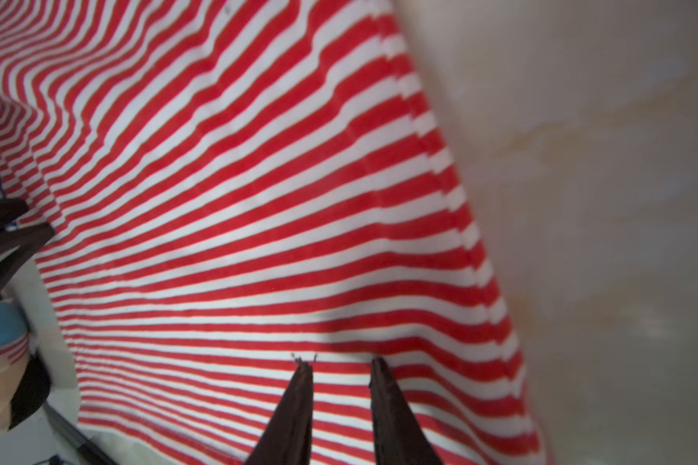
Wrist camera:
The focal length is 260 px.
How much left-right adjustment before the fingers are lined up with the cloth at x=218, y=141?
Answer: Something like 4.5 centimeters left.
How far does the hand have to reach forward to get level with the cloth at x=218, y=141?
Answer: About 4.2 centimeters.
